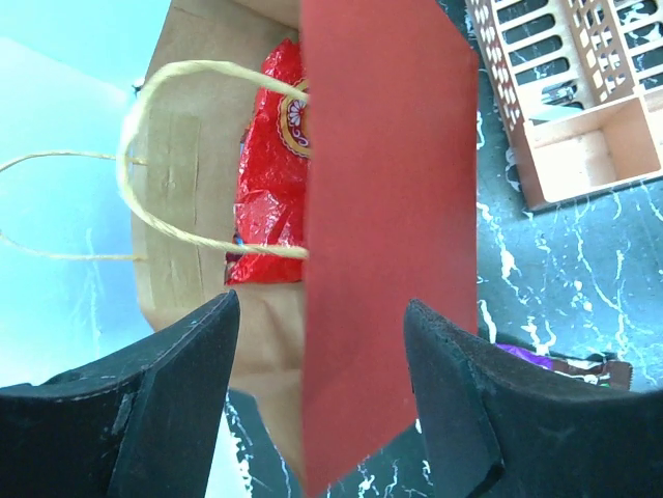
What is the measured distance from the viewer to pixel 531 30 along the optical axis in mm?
409

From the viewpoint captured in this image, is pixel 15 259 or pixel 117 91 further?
pixel 117 91

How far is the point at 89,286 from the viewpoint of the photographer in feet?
1.44

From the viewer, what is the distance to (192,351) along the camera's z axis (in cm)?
9.8

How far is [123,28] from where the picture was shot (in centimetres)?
47.2

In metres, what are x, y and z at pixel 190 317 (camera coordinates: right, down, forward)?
(-0.038, 0.019, 0.115)

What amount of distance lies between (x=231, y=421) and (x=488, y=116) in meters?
0.48

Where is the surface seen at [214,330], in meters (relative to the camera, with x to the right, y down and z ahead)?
(-0.032, 0.023, 0.118)

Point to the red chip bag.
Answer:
(272, 156)

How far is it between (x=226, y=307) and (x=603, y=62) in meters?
0.42

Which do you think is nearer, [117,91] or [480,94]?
[480,94]

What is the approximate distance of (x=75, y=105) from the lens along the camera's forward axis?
491mm

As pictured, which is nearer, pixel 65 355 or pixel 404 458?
pixel 65 355

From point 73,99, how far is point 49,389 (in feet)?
1.80

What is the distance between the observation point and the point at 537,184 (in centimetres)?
34.6

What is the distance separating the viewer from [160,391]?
8.0cm

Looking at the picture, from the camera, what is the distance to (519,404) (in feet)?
0.20

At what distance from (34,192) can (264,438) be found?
1.260 feet
